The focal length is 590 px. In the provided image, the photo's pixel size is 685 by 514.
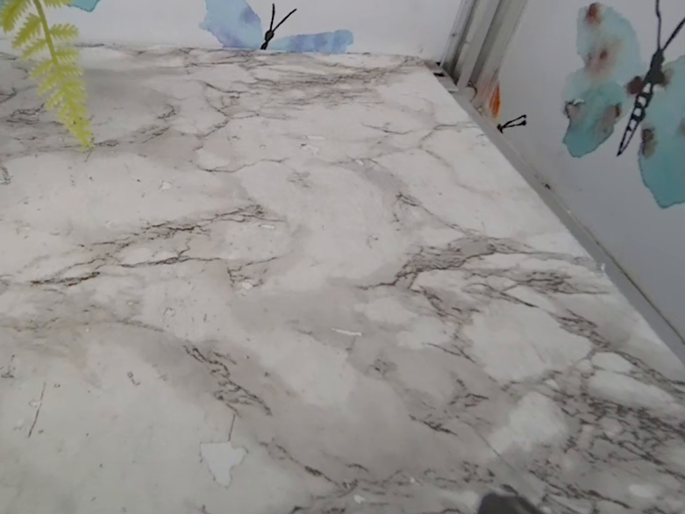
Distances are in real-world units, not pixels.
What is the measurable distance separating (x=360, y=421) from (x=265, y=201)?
0.126m

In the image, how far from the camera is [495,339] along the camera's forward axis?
298 millimetres

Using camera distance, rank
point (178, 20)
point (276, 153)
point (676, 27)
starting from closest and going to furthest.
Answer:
point (276, 153)
point (676, 27)
point (178, 20)

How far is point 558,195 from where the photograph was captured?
1.596 feet

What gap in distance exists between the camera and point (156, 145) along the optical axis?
33.2 cm

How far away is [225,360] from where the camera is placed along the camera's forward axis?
0.798 ft

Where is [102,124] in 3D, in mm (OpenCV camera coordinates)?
(-146, -75, 334)

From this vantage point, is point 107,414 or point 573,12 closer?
point 107,414

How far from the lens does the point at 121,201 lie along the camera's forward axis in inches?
11.37

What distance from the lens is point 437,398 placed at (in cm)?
26.3

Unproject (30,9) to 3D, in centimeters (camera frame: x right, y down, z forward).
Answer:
(-11.0, -8.3, 18.6)

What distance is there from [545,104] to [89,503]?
422mm

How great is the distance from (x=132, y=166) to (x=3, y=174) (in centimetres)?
7.0

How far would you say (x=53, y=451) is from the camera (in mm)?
192

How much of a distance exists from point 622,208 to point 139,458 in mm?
356

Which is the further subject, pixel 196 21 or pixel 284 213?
pixel 196 21

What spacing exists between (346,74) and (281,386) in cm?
28.9

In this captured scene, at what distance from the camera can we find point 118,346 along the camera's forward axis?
0.230m

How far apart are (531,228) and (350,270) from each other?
12.2cm

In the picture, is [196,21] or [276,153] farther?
[196,21]

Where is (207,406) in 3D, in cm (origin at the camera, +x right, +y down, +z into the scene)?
(-5.2, 5.3, 22.5)

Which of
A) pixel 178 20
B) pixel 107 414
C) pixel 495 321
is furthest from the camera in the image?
pixel 178 20

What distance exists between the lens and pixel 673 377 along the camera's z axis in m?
0.315
